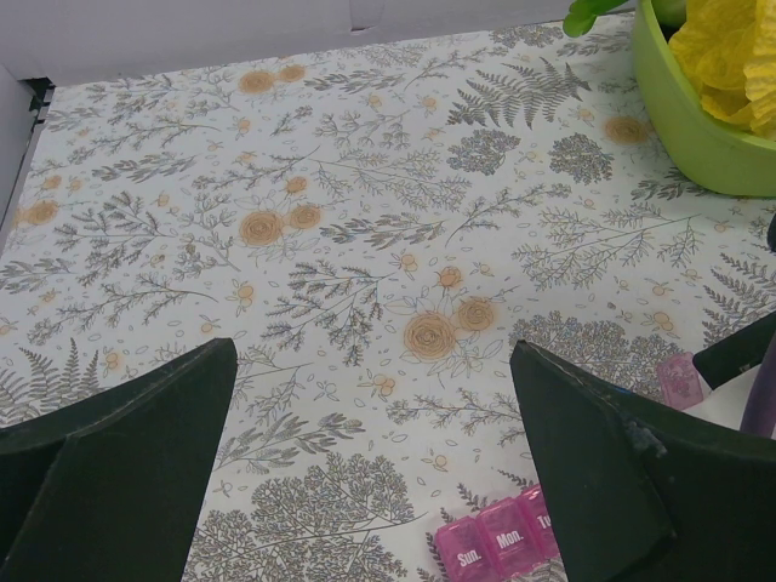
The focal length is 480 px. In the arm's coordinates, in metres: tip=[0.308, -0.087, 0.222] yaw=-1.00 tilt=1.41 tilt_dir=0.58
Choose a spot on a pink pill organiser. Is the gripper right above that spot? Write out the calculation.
Pink pill organiser: pixel (494, 546)
Spot straight below the gripper: (387, 472)
Gap right in the picture ≈ 0.062 m
Gap up in the picture ≈ -0.046 m
Picture right, in the arm's axes = (cos(yaw), sin(yaw)) = (cos(-1.00), sin(-1.00)) = (0.540, -0.841)
Picture up, in the arm's axes = (-sin(yaw), cos(yaw)) = (0.841, 0.540)
Move = gap right · picture right + gap up · picture up = 0.062 · (0.540, -0.841) + (-0.046) · (0.841, 0.540) = (-0.005, -0.077) m
New position = tip + move = (0.308, -0.087) + (-0.005, -0.077) = (0.303, -0.164) m
Distance to move = √((-0.005)² + (-0.077)²) = 0.077 m
Lined up (within 0.02 m)? 0.077 ≥ 0.02, so no
